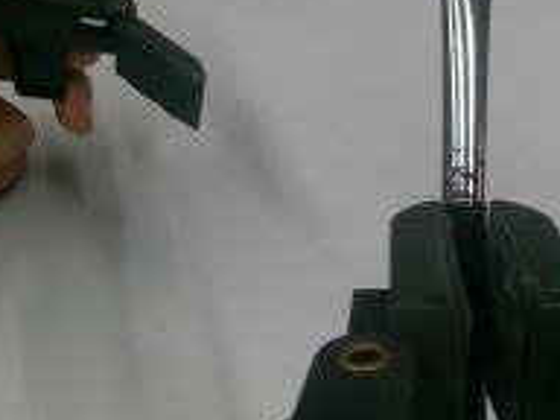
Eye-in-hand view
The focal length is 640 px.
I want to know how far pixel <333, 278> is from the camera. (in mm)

About 256 mm

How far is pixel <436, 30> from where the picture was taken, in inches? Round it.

About 13 in

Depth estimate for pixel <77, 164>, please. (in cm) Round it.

About 32 cm

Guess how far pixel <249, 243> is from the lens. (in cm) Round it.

About 27 cm

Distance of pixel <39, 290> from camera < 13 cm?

No

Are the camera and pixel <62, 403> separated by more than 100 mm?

Yes

